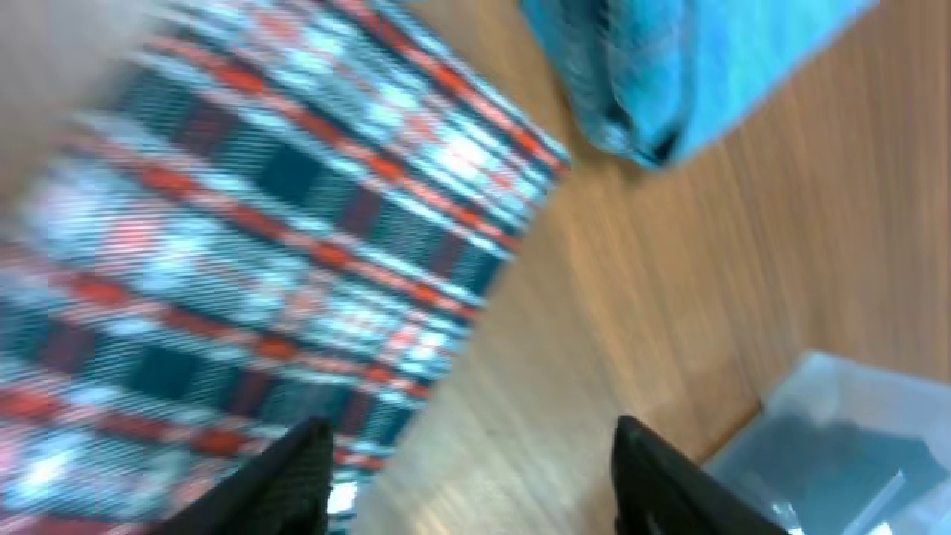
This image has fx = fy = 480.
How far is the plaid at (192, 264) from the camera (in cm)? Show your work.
Physical size: about 14.5 cm
Edge pixels: (48, 176), (424, 405)
Size in pixels = sqrt((424 - 48)^2 + (405 - 176)^2) = 440 px
Distance from the camera = focal length * physical size / size in pixels = 480 * 14.5 / 440 = 15.8 cm
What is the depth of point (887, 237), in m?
0.403
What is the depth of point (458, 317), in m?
0.201
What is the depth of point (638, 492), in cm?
8.1
